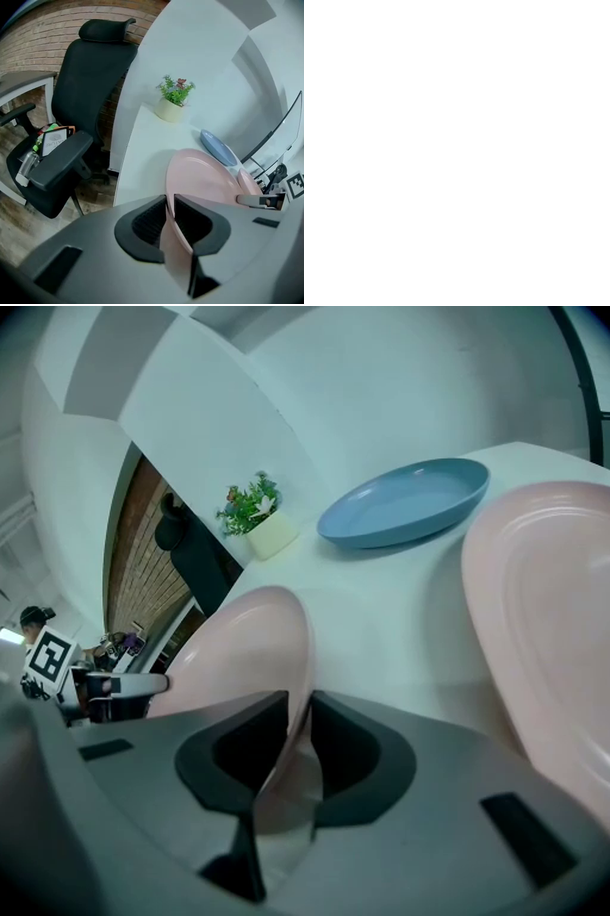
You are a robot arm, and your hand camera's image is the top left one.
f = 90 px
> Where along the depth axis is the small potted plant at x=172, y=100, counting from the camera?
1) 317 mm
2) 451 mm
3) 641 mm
1
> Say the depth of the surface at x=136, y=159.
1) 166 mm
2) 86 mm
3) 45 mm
1
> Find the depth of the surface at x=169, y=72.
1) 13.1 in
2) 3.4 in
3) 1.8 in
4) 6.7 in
1
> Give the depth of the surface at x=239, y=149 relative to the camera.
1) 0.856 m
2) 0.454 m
1
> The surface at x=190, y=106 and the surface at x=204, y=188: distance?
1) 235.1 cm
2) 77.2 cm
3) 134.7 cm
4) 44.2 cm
4
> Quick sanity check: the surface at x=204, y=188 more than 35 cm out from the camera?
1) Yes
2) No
2
